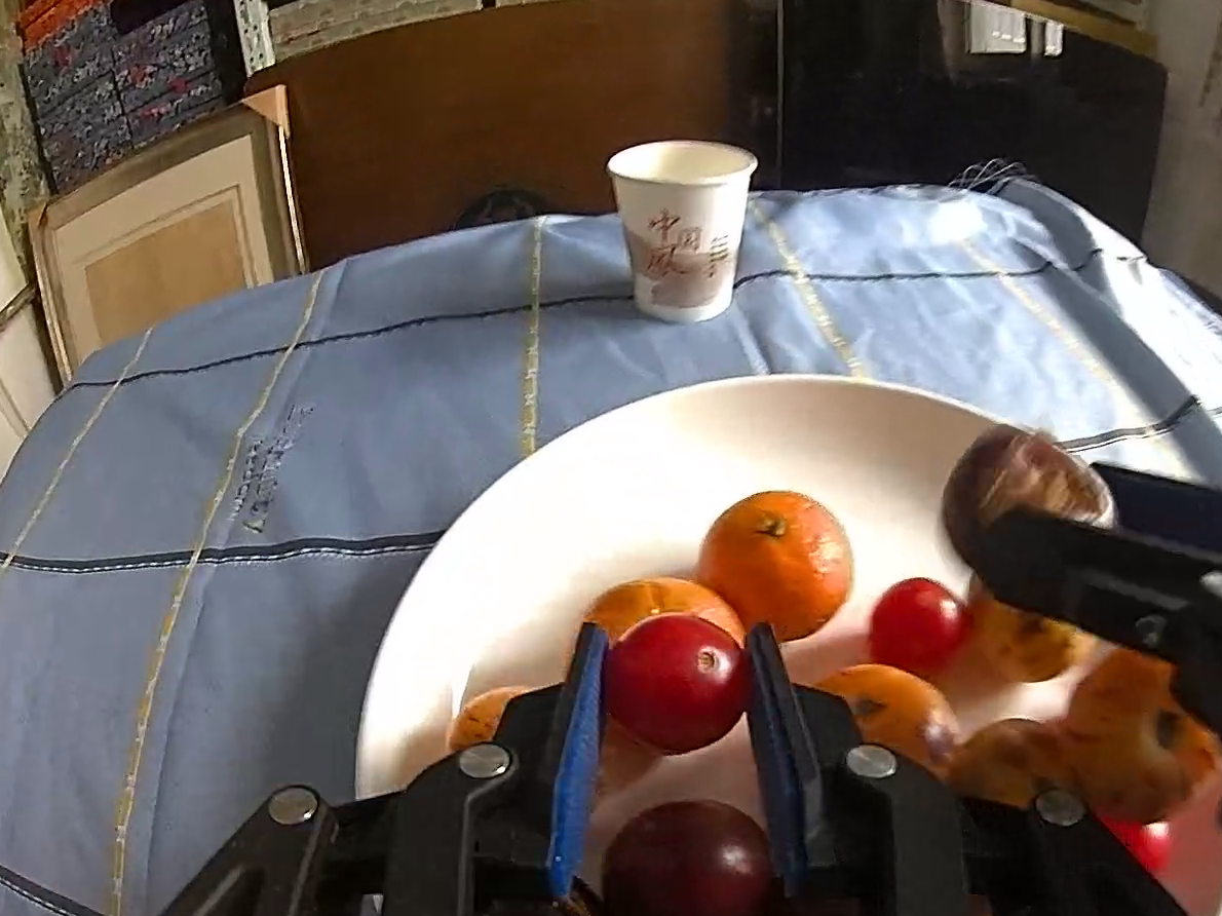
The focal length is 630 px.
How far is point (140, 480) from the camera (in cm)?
25.2
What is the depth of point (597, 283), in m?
0.361
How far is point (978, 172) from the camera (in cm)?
103.3
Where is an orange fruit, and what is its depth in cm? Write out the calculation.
Location: (775, 555)
Opposite edges: (726, 510), (836, 612)
Span in the image = √((836 - 726)² + (612 - 510)²) = 150 px
Actual span ≈ 4.3 cm
Depth = focal length × actual span / span in the image = 630 × 4.3 / 150 = 18.1 cm
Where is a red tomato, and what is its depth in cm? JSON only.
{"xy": [918, 624], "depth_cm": 16.3}
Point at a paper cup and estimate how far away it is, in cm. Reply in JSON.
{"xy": [679, 193], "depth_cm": 27.5}
